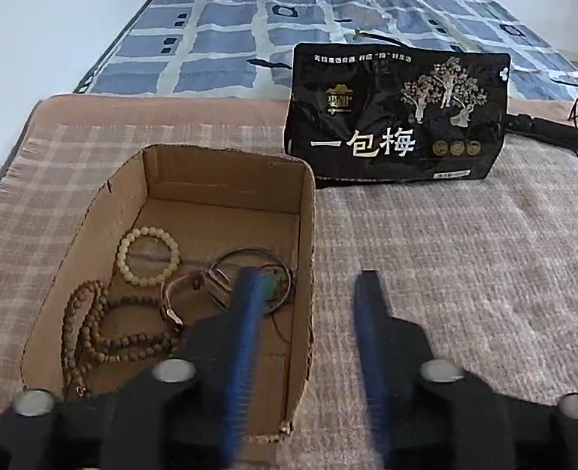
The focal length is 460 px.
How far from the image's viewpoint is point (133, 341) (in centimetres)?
32.2

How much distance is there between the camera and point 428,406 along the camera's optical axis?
75mm

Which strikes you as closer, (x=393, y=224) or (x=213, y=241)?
(x=213, y=241)

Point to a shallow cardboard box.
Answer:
[295,218]

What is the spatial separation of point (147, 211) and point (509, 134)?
47.5cm

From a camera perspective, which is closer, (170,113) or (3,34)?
(3,34)

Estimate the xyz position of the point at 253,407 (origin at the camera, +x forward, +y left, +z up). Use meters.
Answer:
(0.303, 0.025, -0.120)

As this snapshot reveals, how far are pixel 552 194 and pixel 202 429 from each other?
52.8 cm

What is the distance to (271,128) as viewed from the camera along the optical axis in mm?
555

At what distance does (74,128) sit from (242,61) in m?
0.314

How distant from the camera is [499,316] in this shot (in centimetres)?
36.5

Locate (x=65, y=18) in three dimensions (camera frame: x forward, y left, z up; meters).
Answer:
(0.605, 0.354, 0.324)

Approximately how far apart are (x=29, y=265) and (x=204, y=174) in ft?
0.618

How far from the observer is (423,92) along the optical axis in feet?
1.426

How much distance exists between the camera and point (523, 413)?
0.230 feet

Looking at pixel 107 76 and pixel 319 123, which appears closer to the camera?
pixel 319 123

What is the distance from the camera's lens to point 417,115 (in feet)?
1.475

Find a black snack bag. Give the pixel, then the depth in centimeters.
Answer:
(396, 116), 44.7 centimeters

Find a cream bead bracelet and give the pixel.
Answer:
(149, 257)

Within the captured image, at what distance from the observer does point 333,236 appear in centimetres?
43.0
